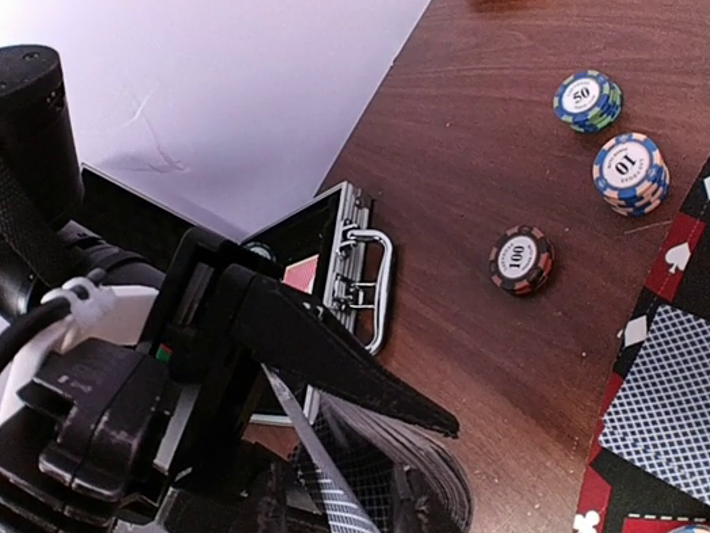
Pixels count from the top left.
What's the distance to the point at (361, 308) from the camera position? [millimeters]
about 352 millimeters
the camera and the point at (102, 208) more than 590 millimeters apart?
no
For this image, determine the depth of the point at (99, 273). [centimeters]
about 14.5 centimeters
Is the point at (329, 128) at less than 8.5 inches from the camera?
no
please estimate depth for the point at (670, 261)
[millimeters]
about 188 millimeters
